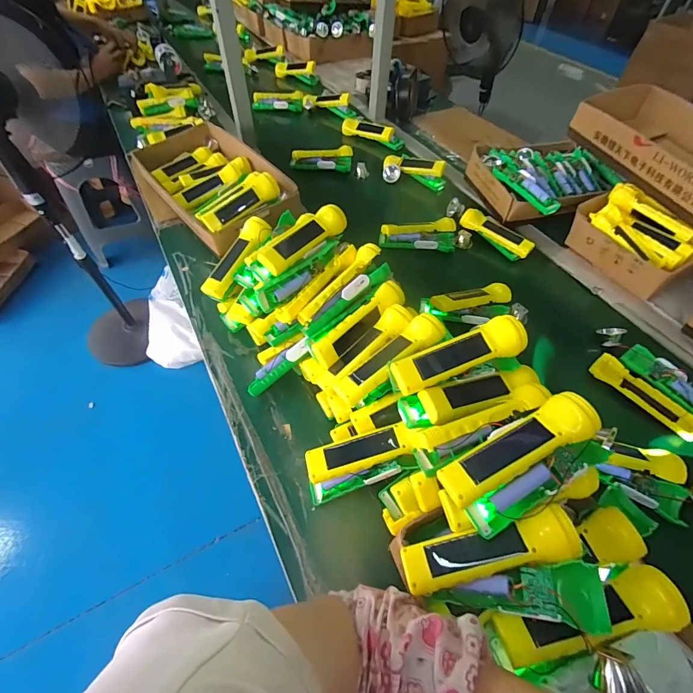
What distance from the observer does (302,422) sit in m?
0.555

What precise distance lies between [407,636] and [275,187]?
2.491 ft

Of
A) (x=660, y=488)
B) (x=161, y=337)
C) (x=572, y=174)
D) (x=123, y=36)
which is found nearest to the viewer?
(x=660, y=488)

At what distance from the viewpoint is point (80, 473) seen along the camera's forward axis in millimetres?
1300

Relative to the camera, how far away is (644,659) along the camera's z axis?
33.9cm

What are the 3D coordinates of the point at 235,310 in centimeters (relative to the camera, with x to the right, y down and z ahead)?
(-19.0, -6.2, 61.6)

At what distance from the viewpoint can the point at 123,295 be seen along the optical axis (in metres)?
1.550

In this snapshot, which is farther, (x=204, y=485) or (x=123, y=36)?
(x=123, y=36)

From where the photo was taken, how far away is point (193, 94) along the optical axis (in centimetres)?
125.0

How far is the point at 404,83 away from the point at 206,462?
149.9 centimetres

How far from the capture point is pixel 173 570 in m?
1.092

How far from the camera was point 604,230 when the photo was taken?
736mm

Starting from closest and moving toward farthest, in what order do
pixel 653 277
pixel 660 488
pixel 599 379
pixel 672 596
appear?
pixel 672 596, pixel 660 488, pixel 599 379, pixel 653 277

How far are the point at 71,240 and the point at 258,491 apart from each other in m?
1.269

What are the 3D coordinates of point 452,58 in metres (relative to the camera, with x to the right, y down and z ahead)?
(0.597, -1.632, 2.032)

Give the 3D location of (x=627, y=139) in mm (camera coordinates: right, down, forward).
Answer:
(595, -439, 761)

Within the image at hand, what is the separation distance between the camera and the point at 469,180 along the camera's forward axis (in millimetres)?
941

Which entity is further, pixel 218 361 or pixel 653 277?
pixel 653 277

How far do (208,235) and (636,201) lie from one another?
90.6 cm

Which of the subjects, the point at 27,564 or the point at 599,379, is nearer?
the point at 599,379

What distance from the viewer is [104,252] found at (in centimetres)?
193.3

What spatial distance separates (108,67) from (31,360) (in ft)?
4.258

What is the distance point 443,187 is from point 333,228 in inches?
20.21
